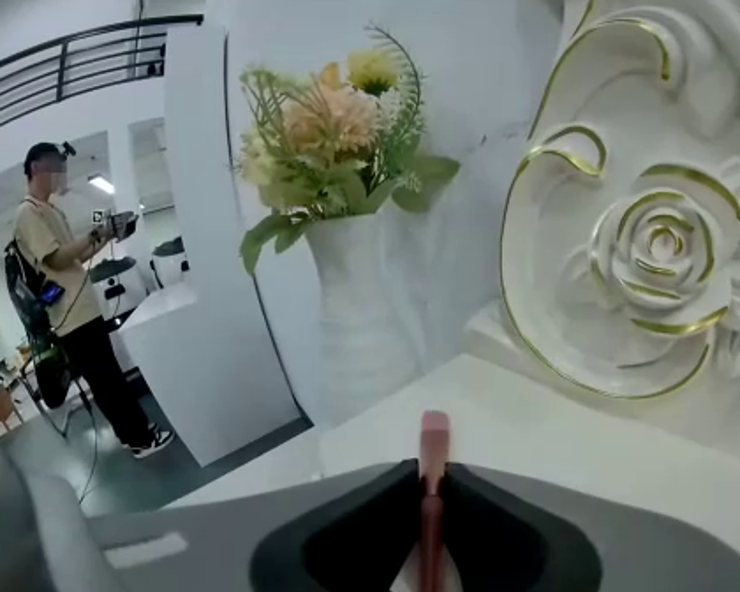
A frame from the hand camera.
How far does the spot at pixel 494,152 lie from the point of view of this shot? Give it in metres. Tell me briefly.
I'd estimate 0.166 m.

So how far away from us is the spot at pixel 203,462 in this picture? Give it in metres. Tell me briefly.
1.170 m.

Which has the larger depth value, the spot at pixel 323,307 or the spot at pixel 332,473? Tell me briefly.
My answer is the spot at pixel 323,307.

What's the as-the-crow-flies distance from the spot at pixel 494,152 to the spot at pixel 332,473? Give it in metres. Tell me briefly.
I get 0.222 m.

